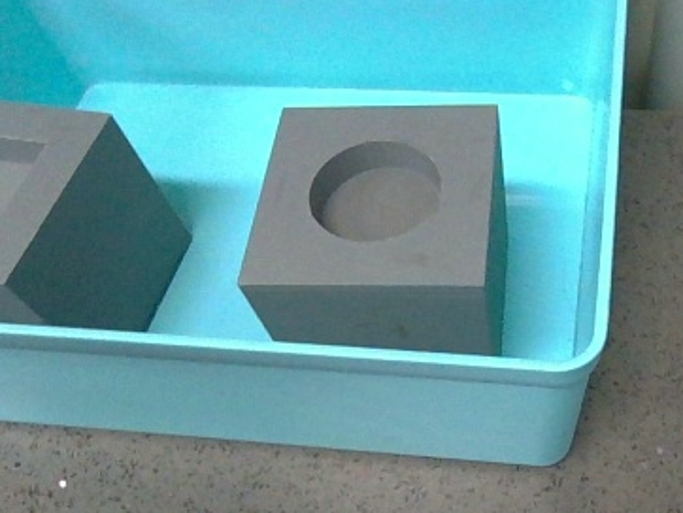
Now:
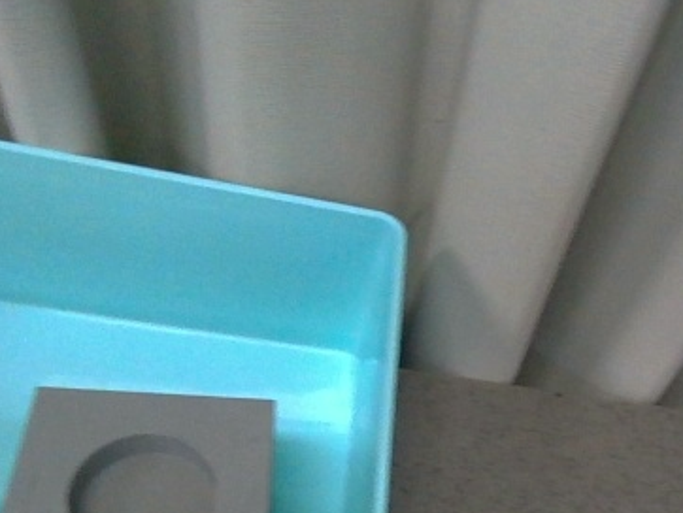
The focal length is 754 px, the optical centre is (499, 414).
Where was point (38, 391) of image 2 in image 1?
[283, 111]
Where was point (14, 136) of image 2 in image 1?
out of view
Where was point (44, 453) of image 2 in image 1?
[291, 163]
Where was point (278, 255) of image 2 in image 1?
out of view
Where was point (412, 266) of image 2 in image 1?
out of view
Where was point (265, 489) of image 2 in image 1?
[492, 182]
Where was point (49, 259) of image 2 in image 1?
[291, 28]
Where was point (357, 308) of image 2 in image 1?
[585, 37]
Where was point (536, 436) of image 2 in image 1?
out of view
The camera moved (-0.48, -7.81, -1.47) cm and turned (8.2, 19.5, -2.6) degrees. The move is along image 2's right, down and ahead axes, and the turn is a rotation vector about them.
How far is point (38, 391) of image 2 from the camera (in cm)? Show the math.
In image 1: (283, 111)
Lens distortion: small
Corrected for the turn = (283, 111) rotated by (-8.2, -19.5, 2.6) degrees = (-3, 175)
Disparity in y = 175 - 391 = -216 px
Pixels from centre = 175 - 414 = -239 px
Depth = (focal length · move down - pixels from centre · move ahead) / disparity = (754 · (-7.81) - (-239) · (-1.47)) / (-216) = (-5888.74 - 351.33) / (-216) = -6240.07 / (-216) = 28.9 cm
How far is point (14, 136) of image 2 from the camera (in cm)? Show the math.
In image 1: out of view, so can't triangulate
Estimated depth ≈ 33.8 cm
